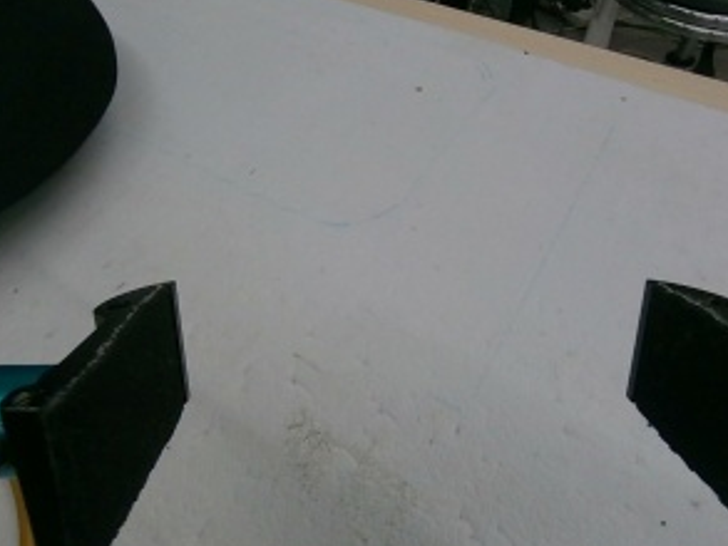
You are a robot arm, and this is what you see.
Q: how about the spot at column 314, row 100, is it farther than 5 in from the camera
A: Yes.
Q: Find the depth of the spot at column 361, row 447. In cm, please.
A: 18.1 cm.
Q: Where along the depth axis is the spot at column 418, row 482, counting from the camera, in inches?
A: 6.9 in.
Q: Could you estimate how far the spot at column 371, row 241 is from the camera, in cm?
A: 24.2 cm.
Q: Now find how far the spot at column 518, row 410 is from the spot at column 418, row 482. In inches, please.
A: 1.8 in.
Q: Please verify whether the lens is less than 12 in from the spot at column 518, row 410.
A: Yes.
